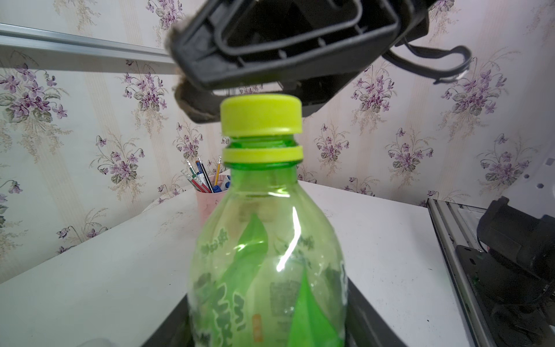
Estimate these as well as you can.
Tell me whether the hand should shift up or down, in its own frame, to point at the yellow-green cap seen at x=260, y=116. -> up
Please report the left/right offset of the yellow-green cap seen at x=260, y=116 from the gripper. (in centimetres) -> left: 0.5 cm
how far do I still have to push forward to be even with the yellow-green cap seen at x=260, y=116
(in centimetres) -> approx. 0.6 cm
